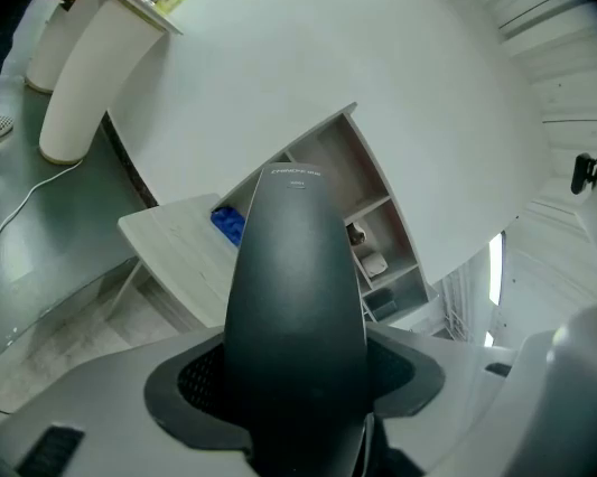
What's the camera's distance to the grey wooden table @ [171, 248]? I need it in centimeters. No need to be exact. 35
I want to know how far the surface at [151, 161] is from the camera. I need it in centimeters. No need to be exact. 68
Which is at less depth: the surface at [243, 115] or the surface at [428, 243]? surface at [243, 115]
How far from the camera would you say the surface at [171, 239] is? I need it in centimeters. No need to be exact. 36
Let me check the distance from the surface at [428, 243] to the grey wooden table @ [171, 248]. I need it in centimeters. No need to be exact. 102
